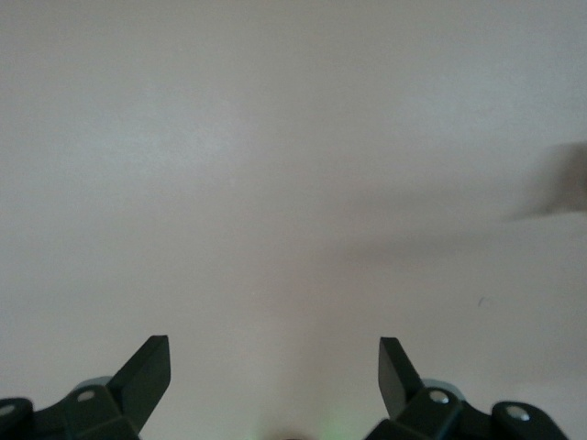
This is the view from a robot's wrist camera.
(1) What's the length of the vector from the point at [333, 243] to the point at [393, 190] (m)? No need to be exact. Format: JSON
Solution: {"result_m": 0.14}
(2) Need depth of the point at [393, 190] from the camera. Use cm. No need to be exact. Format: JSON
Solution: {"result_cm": 61}
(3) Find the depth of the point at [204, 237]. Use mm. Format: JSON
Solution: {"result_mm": 622}
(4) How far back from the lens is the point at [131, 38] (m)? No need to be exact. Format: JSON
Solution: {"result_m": 0.57}
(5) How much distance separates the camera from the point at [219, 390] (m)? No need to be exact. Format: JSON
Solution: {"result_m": 0.67}
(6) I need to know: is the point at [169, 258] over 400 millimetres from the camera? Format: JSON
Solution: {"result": true}
